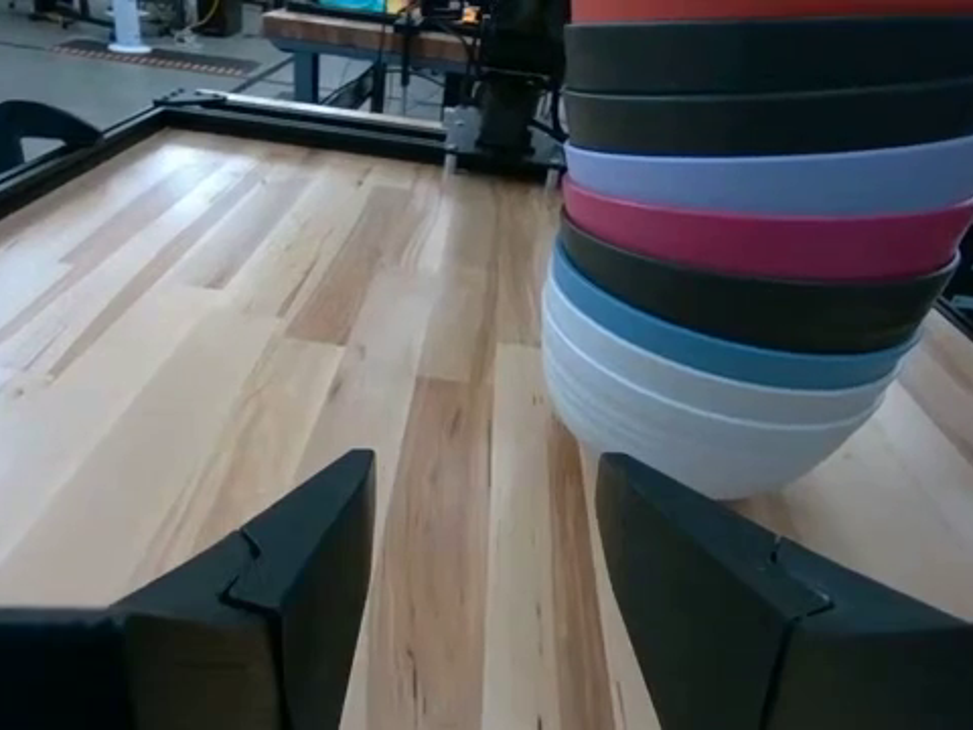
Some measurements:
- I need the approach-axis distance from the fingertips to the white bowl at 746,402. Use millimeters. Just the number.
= 108
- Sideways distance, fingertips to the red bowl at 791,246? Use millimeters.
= right 99
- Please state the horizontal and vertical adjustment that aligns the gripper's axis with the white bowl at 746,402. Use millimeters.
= right 94; down 30
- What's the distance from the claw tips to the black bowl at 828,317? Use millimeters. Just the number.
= 158
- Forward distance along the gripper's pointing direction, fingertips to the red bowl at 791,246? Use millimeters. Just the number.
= 107
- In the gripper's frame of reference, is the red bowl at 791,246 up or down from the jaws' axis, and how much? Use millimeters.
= up 23
